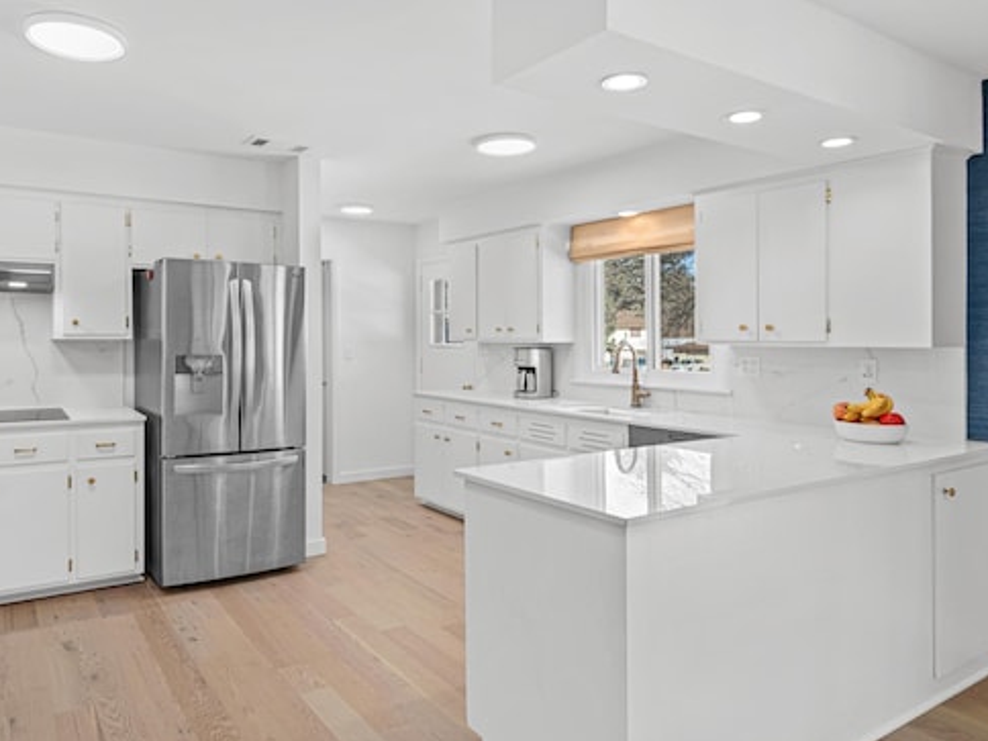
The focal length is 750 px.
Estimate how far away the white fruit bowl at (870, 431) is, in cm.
299.0
